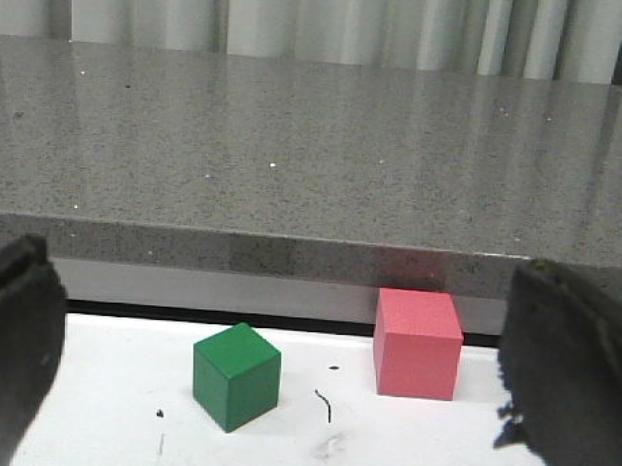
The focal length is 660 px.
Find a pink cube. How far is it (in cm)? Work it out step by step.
Location: (418, 331)
Edge pixels: (413, 396), (421, 292)
Apparent span = √((421 − 413)² + (396 − 292)²) = 104 px
True span ≈ 8.1 cm
Distance = focal length × true span ÷ apparent span = 660 × 8.1 ÷ 104 = 51.4 cm
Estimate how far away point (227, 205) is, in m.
0.611
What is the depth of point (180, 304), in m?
0.603
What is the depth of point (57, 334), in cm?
9.3
